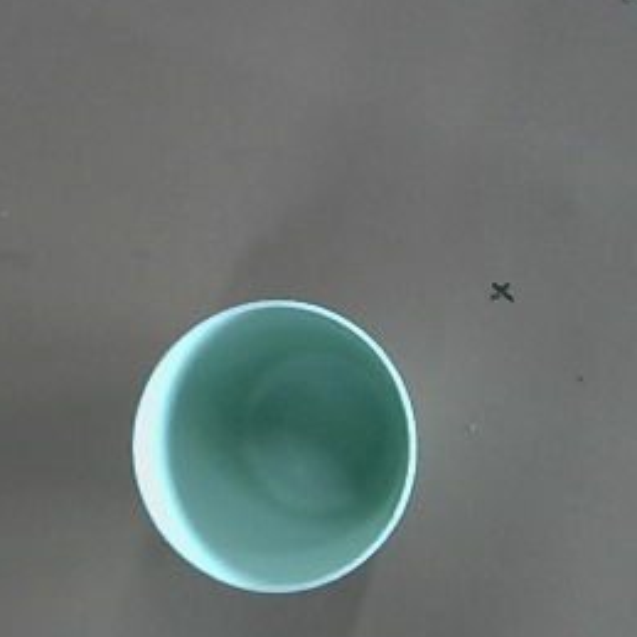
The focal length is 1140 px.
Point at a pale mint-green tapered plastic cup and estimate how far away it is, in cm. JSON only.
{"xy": [274, 419], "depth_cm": 38.3}
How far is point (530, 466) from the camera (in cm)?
36.9
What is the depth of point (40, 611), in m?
0.40
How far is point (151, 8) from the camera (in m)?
0.41
